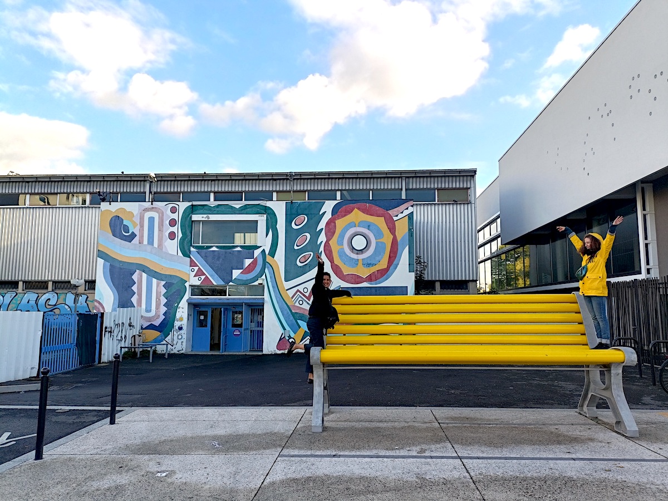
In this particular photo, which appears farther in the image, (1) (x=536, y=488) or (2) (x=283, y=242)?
(2) (x=283, y=242)

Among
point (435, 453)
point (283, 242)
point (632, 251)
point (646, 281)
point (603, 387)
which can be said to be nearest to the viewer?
point (435, 453)

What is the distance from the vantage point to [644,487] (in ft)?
11.1

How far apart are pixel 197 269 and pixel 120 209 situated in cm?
484

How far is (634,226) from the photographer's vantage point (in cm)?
1540

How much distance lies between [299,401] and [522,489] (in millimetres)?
4732

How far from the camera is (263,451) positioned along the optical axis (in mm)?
4445

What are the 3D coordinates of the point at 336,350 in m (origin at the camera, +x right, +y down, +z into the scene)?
(0.03, 1.10, 5.07)

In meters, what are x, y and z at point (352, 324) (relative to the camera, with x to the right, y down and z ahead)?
(0.24, 0.96, 5.98)

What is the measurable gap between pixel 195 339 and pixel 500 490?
2027 centimetres

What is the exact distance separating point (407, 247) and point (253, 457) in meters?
17.3

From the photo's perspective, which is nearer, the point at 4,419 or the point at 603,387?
the point at 603,387

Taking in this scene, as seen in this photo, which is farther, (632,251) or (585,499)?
(632,251)

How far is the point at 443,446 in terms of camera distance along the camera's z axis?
448 cm

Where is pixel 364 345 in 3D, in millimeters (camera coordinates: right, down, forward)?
(382, 1172, 5707)

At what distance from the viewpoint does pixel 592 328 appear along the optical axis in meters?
5.48

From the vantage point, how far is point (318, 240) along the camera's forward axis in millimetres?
21234

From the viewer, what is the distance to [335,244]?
21141 millimetres

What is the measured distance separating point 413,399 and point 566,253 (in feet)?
54.2

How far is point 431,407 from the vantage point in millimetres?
6598

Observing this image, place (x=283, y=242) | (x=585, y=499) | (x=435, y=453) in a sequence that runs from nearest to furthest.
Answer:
(x=585, y=499) → (x=435, y=453) → (x=283, y=242)

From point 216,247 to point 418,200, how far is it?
11740 millimetres

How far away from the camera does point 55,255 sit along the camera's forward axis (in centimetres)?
2791
